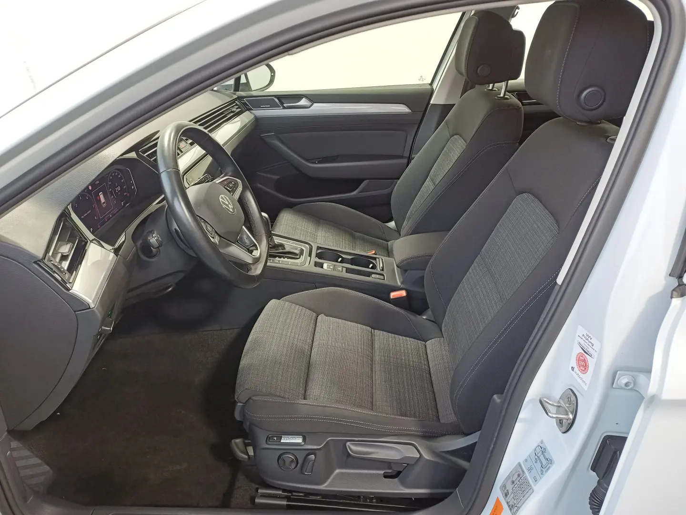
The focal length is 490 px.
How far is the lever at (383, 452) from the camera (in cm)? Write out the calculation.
Endpoints: (346, 448), (419, 455)
Real size ~ 14.5 cm
Apparent size = sqrt((419 - 346)**2 + (455 - 448)**2) = 73 px
Depth = focal length * real size / apparent size = 490 * 14.5 / 73 = 97.3 cm
